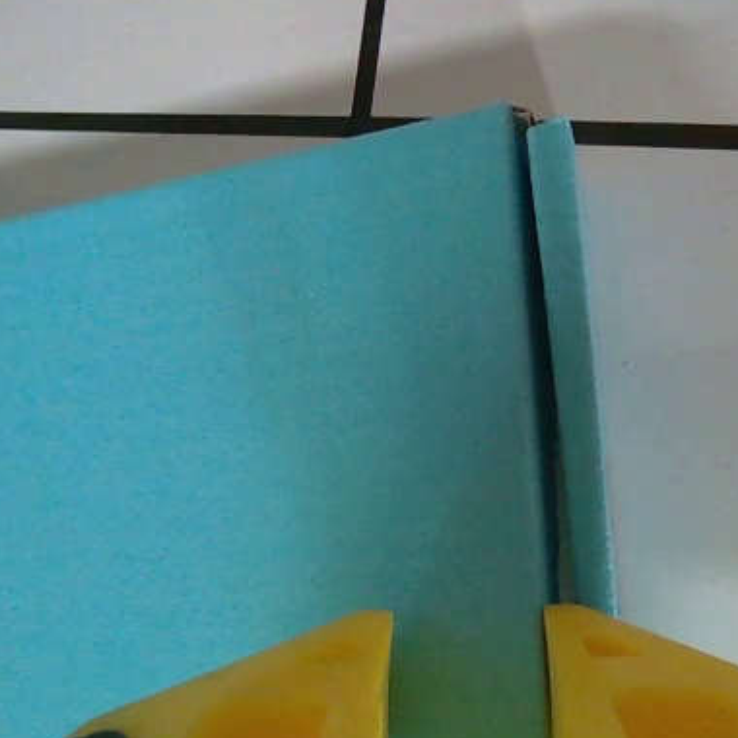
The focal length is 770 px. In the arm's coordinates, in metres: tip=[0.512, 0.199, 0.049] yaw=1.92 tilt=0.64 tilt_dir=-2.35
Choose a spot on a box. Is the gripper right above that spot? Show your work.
Box: pixel (177, 459)
Where the gripper would land: (467, 652)
Error right in the picture ≈ -0.046 m
Error up in the picture ≈ 0.024 m
Picture right, in the arm's axes = (cos(yaw), sin(yaw)) = (cos(1.92), sin(1.92)) = (-0.342, 0.940)
Picture up, in the arm's axes = (-sin(yaw), cos(yaw)) = (-0.940, -0.342)
Move = error right × picture right + error up × picture up = -0.046 × (-0.342, 0.940) + 0.024 × (-0.940, -0.342) = (-0.007, -0.051) m
Target = tip + move = (0.512, 0.199) + (-0.007, -0.051) = (0.505, 0.148) m
Distance to move = √((-0.007)² + (-0.051)²) = 0.051 m
Lined up (within 0.02 m)? 0.051 ≥ 0.02, so no
